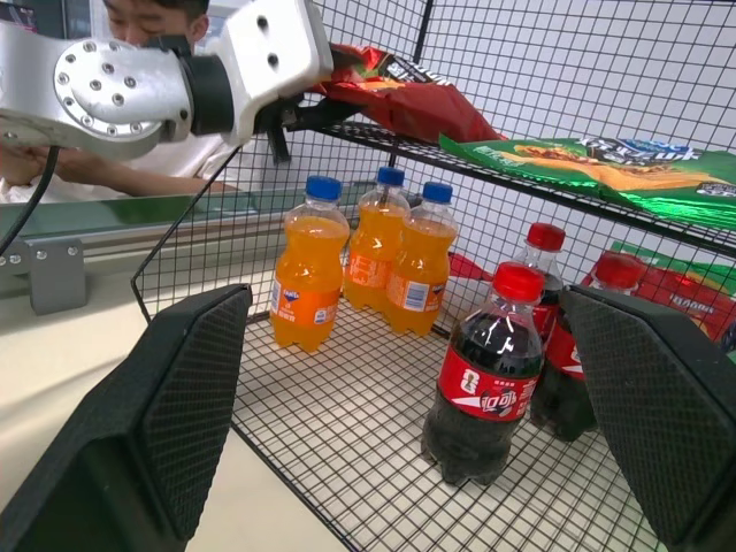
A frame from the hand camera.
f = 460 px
<question>please estimate depth for pixel (234, 334)
[A] 6 cm
[B] 9 cm
[C] 14 cm
[D] 21 cm</question>
<answer>[B]</answer>
<question>Next: pixel (346, 75) or pixel (619, 312), which is closer to the camera?
[A] pixel (619, 312)
[B] pixel (346, 75)</question>
<answer>[A]</answer>
<question>Distance of the bag at pixel (404, 99) from camera < 10 cm?
[A] No
[B] Yes</question>
<answer>[A]</answer>
<question>Work out how far pixel (337, 289) is from the camera's viewpoint.
[A] 64 cm
[B] 99 cm
[C] 41 cm</question>
<answer>[C]</answer>
<question>I'd like the distance from the camera to pixel (236, 100).
[A] 45 cm
[B] 25 cm</question>
<answer>[B]</answer>
